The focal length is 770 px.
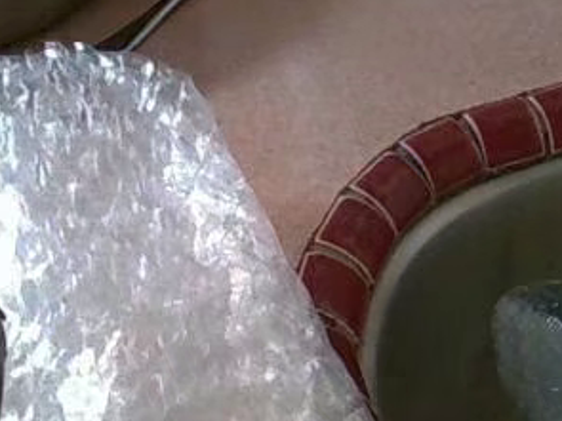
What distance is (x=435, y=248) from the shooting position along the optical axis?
0.210 m

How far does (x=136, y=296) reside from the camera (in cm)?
13.4

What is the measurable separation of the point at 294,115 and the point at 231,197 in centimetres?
8.9

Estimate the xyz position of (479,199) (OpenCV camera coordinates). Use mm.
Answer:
(54, -3, 215)

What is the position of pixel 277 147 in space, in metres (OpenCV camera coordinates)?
(-0.002, -0.018, 0.227)

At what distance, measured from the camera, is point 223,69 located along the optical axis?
0.268m

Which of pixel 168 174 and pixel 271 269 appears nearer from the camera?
pixel 271 269

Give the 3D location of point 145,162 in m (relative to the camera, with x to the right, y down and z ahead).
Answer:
(-0.029, -0.010, 0.163)

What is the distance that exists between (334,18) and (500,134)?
94 millimetres

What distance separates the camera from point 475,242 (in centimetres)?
21.9

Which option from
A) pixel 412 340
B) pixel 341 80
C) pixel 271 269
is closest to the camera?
pixel 271 269

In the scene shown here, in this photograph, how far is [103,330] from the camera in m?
0.128

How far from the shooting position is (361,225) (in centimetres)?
19.7

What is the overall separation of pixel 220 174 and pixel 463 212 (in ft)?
0.266

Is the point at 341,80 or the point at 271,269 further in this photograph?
the point at 341,80

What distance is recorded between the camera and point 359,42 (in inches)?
10.66

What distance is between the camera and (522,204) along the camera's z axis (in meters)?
0.222

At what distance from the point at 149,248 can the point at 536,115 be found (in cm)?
12.8

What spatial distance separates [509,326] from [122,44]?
0.721 ft

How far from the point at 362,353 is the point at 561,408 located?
0.286 feet

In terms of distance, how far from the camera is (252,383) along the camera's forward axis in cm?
11.8

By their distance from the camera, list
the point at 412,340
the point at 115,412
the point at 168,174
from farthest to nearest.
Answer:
the point at 412,340 → the point at 168,174 → the point at 115,412

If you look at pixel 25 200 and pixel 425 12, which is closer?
pixel 25 200
